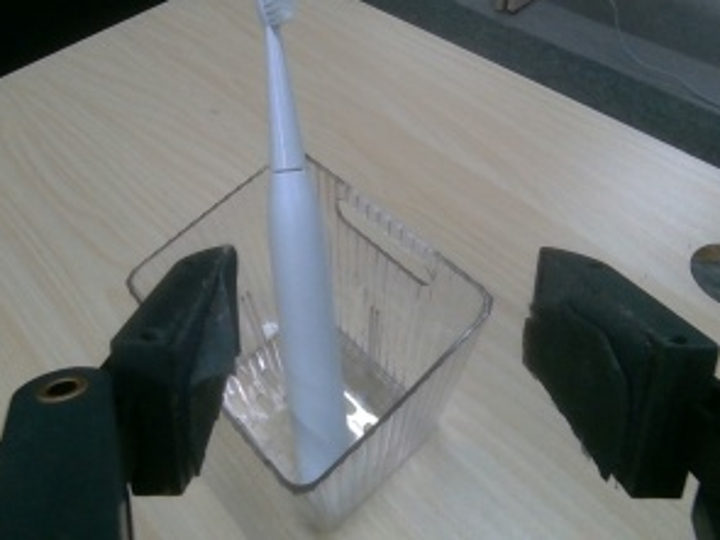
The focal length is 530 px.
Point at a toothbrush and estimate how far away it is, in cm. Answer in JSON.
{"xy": [308, 350], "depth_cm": 21.9}
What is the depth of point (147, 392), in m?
0.067
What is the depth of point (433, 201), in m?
0.365
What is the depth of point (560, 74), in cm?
151.0
